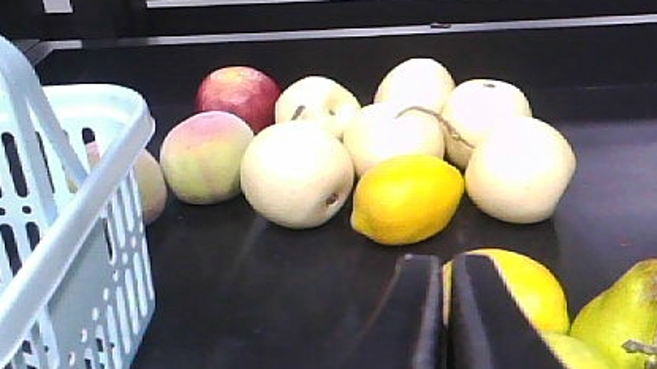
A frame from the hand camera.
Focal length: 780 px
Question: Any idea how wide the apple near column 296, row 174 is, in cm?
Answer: 8.6 cm

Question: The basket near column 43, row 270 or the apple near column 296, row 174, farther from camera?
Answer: the apple

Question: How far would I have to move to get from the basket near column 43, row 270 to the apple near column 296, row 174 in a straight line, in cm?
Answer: 26.2 cm

